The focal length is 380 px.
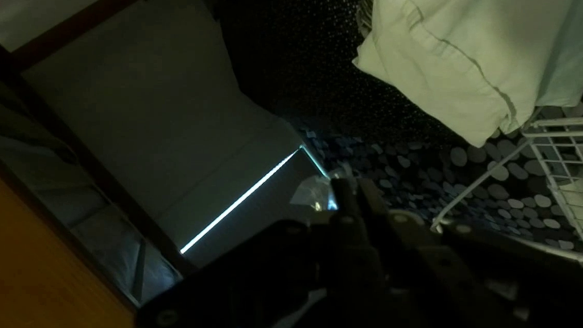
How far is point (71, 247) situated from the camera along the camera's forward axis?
0.33 metres

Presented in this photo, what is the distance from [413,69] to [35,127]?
3.116 feet

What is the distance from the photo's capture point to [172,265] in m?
1.21

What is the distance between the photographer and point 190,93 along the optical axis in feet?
4.23

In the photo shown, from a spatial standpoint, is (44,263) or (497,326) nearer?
(497,326)

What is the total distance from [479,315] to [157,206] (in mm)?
1271

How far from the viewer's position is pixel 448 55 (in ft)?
1.11

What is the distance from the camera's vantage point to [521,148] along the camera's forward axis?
66.8cm

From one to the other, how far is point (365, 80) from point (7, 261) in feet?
1.96

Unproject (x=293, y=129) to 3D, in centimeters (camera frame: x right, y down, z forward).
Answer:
(0.6, -13.2, 143.5)

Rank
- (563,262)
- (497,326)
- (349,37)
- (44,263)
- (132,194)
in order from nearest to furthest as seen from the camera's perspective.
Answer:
(497,326), (563,262), (44,263), (349,37), (132,194)

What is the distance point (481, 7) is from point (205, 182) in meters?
1.11

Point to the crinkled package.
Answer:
[310, 193]

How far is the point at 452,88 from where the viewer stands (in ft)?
1.19

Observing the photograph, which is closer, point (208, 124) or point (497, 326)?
point (497, 326)

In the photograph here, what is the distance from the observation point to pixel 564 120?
1.426 ft

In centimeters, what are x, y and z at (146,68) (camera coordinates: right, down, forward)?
(-48.1, -31.7, 123.9)

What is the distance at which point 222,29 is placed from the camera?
103.3cm
